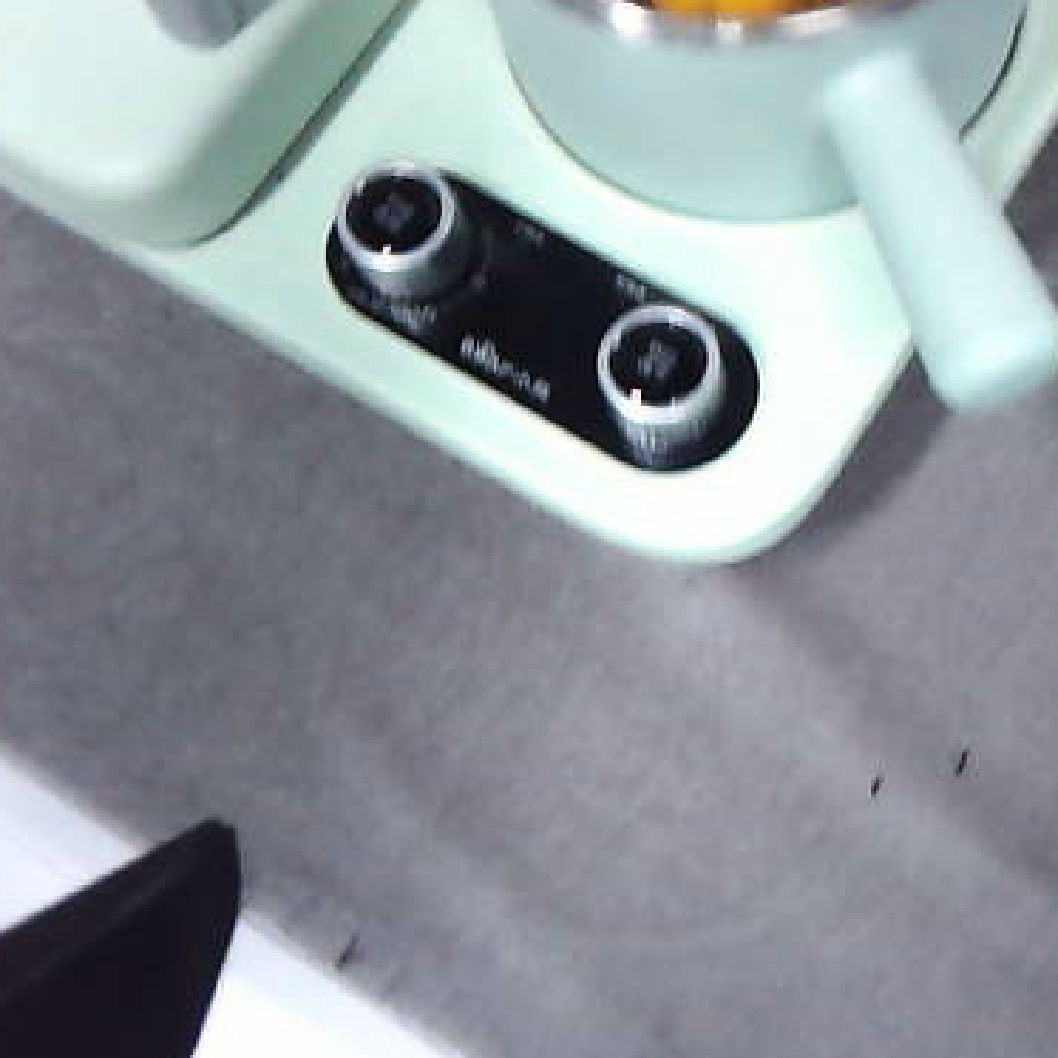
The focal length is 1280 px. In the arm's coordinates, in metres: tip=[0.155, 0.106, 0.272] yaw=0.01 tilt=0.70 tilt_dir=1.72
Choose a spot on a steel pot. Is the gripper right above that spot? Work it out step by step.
Steel pot: at (804, 114)
Spot straight below the gripper: (807, 934)
Offset right in the image ≈ 0.006 m
Offset up in the image ≈ 0.186 m
Image right, in the arm's axes = (cos(yaw), sin(yaw)) = (cos(0.01), sin(0.01)) = (1.000, 0.010)
Image up, in the arm's axes = (-sin(yaw), cos(yaw)) = (-0.010, 1.000)
Move = offset right × image right + offset up × image up = 0.006 × (1.000, 0.010) + 0.186 × (-0.010, 1.000) = (0.004, 0.186) m
Target = tip + move = (0.155, 0.106) + (0.004, 0.186) = (0.159, 0.292) m
Length of the move = √(0.004² + 0.186²) = 0.186 m
Lined up (within 0.02 m)? 0.186 ≥ 0.02, so no
